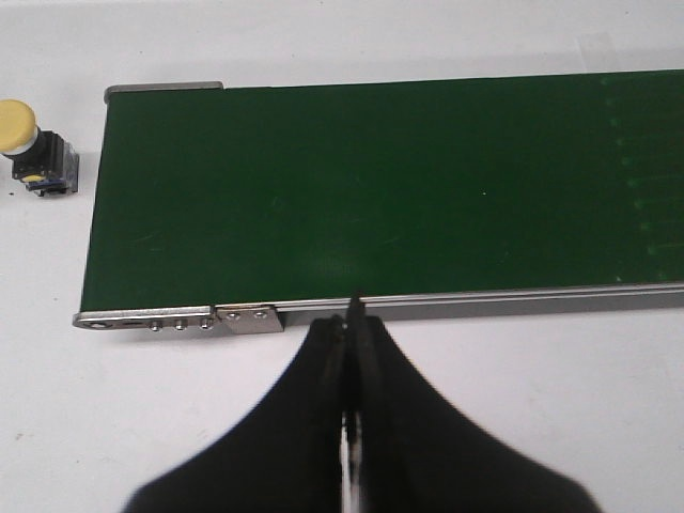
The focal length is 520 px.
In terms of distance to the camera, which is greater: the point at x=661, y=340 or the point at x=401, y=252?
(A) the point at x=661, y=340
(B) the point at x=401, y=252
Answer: A
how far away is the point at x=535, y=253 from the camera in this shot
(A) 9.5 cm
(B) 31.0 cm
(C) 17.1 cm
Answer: B
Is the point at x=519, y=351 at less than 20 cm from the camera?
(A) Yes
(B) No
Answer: B
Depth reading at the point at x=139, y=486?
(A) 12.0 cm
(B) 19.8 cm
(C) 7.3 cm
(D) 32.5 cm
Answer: D
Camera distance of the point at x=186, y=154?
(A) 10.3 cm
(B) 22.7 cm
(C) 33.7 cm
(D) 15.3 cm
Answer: C
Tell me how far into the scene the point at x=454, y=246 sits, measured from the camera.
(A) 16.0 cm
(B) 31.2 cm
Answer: B
